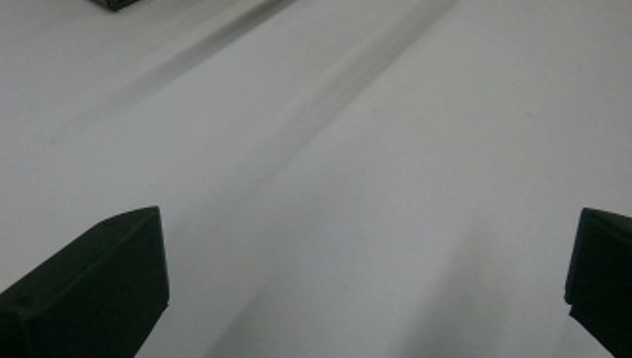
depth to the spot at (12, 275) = 12 cm.
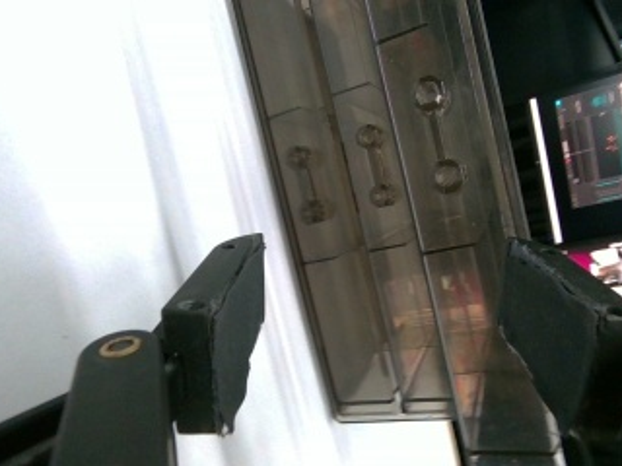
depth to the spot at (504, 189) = 16 cm.
